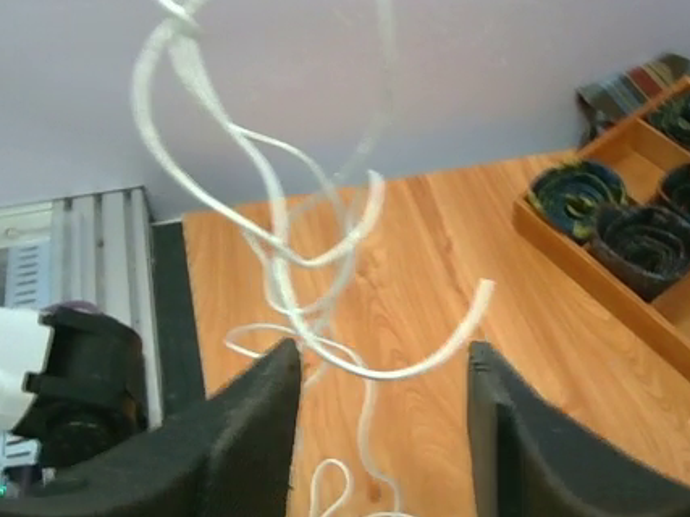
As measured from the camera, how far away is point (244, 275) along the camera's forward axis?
0.692 metres

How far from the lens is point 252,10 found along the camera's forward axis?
65.0 centimetres

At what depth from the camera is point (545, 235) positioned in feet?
2.225

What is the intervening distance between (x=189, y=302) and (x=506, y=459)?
2.010 ft

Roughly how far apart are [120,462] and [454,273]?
61.8 centimetres

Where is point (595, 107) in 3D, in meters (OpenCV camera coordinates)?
(0.293, -0.176, 0.786)

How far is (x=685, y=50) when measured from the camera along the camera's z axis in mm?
796

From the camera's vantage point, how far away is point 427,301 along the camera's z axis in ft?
2.185

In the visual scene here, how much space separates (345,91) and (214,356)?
1.005 feet

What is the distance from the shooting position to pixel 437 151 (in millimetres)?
829

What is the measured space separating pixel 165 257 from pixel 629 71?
0.564 m

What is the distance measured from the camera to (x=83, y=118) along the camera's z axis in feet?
2.291

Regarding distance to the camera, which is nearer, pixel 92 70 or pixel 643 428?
pixel 643 428

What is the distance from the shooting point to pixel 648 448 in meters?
0.559

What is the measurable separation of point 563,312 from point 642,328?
74 mm

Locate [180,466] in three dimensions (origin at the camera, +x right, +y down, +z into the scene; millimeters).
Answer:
(-19, 24, 82)

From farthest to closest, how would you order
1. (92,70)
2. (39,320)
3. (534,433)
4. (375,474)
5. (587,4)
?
(587,4) → (92,70) → (375,474) → (39,320) → (534,433)

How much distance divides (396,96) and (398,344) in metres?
0.284

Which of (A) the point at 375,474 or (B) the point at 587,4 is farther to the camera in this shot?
(B) the point at 587,4

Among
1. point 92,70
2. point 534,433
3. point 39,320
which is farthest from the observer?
point 92,70

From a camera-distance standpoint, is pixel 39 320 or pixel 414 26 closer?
pixel 39 320

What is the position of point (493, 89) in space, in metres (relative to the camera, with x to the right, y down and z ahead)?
(0.170, -0.192, 0.779)

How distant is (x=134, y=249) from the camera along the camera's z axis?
2.351 feet
